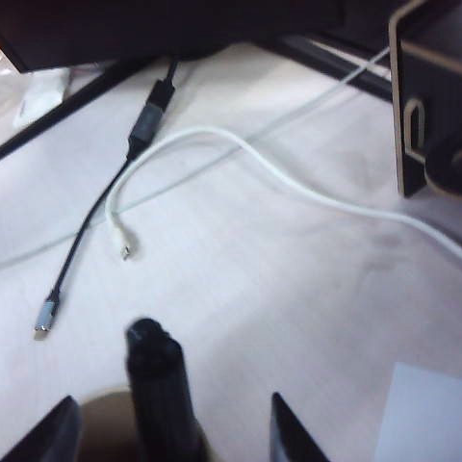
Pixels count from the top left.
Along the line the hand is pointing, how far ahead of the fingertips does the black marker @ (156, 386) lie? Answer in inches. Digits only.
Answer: 0.4
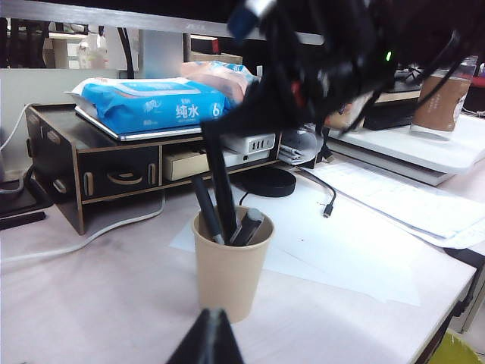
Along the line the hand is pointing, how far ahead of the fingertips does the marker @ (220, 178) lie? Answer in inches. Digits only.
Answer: 8.1
